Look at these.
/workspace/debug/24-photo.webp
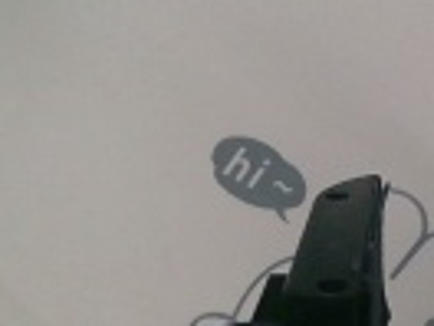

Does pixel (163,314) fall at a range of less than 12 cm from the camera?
no
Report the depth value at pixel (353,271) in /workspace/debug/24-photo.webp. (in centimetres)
~7.8 cm
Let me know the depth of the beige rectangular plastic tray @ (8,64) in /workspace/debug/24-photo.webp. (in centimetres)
~25.6 cm
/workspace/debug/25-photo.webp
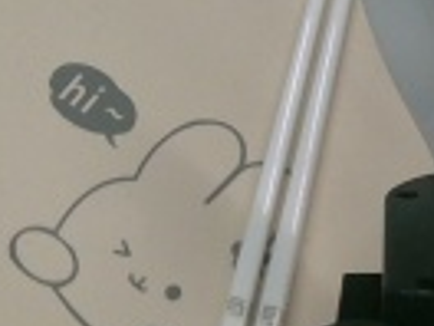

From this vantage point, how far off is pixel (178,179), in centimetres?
~22.4 cm
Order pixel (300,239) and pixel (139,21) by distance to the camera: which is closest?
pixel (300,239)
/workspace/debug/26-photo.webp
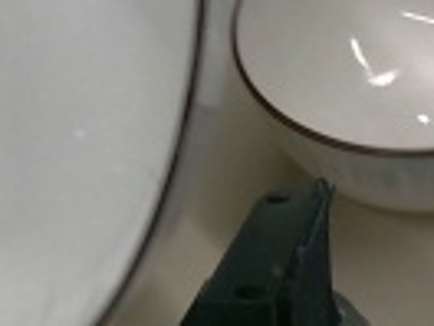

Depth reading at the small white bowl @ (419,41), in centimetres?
~25.9 cm
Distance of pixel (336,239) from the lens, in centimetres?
~24.9 cm
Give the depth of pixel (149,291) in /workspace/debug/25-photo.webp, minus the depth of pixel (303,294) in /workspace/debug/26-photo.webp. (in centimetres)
13.0 cm
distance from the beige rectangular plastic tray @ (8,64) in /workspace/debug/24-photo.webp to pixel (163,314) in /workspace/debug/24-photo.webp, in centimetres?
~10.3 cm
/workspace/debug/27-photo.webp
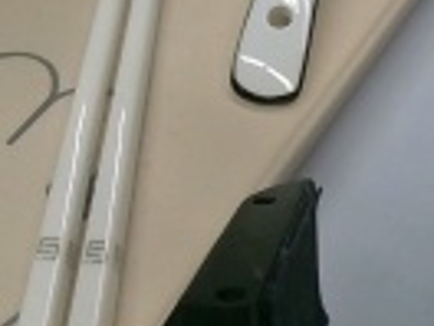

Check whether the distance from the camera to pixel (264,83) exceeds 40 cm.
no
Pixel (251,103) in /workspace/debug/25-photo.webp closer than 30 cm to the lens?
yes
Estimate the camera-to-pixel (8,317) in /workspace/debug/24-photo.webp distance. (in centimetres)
~21.2 cm
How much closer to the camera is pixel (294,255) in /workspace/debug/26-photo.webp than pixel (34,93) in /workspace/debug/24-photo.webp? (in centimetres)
16.4 cm
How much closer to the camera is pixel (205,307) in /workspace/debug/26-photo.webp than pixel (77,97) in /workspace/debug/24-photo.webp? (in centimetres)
16.7 cm
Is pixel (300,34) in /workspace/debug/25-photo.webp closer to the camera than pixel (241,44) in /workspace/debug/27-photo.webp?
no
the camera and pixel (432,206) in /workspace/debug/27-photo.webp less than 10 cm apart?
no
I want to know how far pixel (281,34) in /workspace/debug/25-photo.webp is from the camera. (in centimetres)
~23.9 cm
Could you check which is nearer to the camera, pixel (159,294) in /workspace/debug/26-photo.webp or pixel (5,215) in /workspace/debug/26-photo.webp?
pixel (5,215) in /workspace/debug/26-photo.webp
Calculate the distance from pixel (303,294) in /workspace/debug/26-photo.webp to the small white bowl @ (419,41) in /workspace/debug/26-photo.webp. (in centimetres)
~19.8 cm
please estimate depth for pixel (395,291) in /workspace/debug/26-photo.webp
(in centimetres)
~23.0 cm
